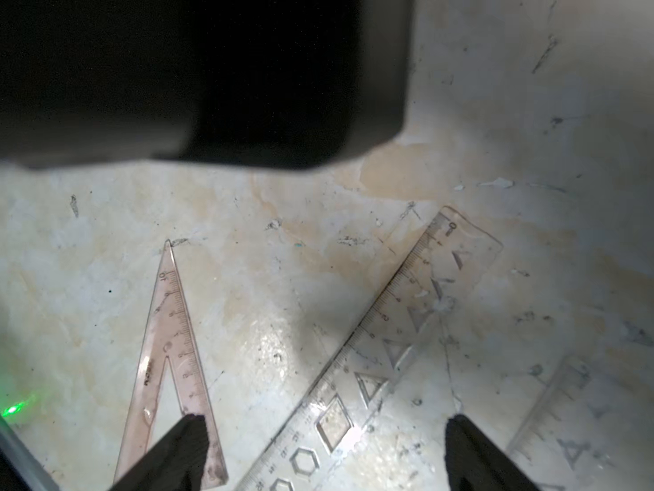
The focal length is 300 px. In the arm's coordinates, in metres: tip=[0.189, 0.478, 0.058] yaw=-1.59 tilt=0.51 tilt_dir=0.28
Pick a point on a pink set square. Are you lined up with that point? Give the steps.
Pink set square: at (175, 351)
Where the gripper would land: (336, 376)
Gap right in the image ≈ -0.084 m
Gap up in the image ≈ 0.006 m
Image right, in the arm's axes = (cos(yaw), sin(yaw)) = (cos(-1.59), sin(-1.59)) = (-0.019, -1.000)
Image up, in the arm's axes = (-sin(yaw), cos(yaw)) = (1.000, -0.019)
Move = gap right * image right + gap up * image up = -0.084 * (-0.019, -1.000) + 0.006 * (1.000, -0.019) = (0.008, 0.084) m
Goal = tip + move = (0.189, 0.478) + (0.008, 0.084) = (0.197, 0.562) m
Length of the move = sqrt(0.008^2 + 0.084^2) = 0.084 m
Lined up (within 0.02 m)? 0.084 >= 0.02, so no
